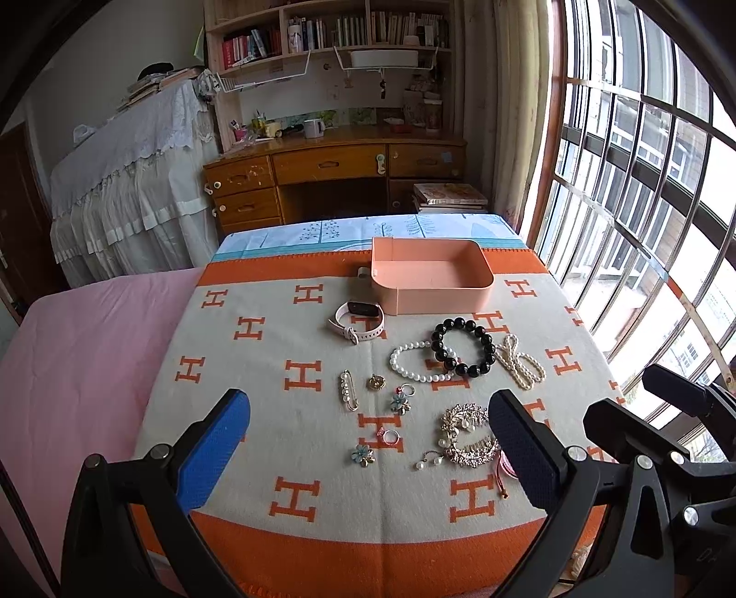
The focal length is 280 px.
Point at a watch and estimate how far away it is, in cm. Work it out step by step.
Location: (369, 310)
Edges: (346, 338), (370, 303)
Span in the image = √((370 - 346)² + (338 - 303)²) = 42 px
Real span ≈ 5.9 cm
Depth = focal length · real span / span in the image = 280 · 5.9 / 42 = 39.3 cm
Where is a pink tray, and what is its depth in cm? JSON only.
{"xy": [417, 275], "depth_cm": 45.4}
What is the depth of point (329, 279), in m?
0.463
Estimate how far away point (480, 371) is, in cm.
31.2
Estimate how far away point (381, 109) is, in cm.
132.4
